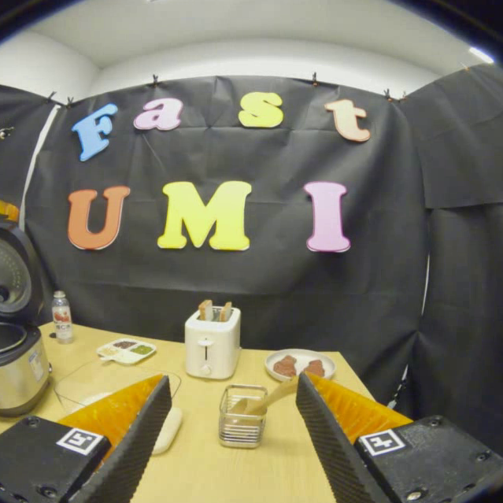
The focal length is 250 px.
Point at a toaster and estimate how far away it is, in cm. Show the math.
Position in the image: (210, 335)
Edges: (185, 343), (239, 343)
Size in pixels = 239 - 185 = 54 px
True size ~ 13.3 cm
Depth = focal length * true size / size in pixels = 250 * 13.3 / 54 = 61.6 cm
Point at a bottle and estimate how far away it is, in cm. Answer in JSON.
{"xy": [60, 304], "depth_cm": 66.0}
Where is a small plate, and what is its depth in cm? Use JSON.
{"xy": [305, 355], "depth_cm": 72.5}
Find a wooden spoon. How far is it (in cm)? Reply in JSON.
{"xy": [249, 406], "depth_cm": 35.8}
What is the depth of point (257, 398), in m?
0.38
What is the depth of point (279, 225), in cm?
86.6
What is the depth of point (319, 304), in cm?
86.5
